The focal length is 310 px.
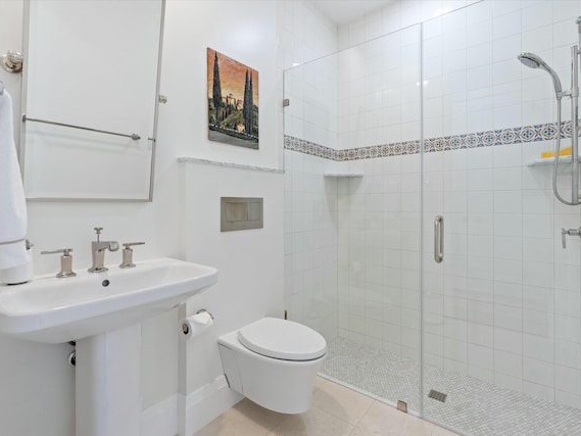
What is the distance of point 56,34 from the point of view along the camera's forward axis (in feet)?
3.50

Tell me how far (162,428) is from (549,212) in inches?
86.3

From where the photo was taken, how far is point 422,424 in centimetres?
158

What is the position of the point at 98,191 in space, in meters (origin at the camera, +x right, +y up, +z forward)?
(-0.78, 0.11, 1.23)

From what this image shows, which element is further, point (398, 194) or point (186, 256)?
point (398, 194)

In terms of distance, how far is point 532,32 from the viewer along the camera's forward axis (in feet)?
5.45

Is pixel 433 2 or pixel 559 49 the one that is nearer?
pixel 559 49

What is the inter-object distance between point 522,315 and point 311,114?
70.8 inches

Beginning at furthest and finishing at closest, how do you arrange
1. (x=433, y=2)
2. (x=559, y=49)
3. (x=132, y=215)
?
(x=433, y=2), (x=559, y=49), (x=132, y=215)

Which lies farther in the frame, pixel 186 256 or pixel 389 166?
pixel 389 166

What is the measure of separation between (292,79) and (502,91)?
1.28m

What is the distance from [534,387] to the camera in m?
1.72

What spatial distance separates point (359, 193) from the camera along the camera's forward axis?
2.21 meters

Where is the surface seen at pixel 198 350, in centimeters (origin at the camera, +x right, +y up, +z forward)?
(-46, -67, 153)

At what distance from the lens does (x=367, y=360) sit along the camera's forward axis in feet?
6.95

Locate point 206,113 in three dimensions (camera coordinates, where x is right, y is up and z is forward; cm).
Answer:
(-45, 56, 163)

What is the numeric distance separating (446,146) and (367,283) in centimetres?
102

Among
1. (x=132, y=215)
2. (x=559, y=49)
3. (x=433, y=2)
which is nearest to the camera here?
(x=132, y=215)

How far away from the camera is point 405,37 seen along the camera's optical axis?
1.90 metres

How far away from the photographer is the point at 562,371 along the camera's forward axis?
1.62 meters

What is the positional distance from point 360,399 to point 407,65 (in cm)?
203

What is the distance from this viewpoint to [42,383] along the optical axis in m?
1.11

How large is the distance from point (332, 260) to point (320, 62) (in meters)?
1.45
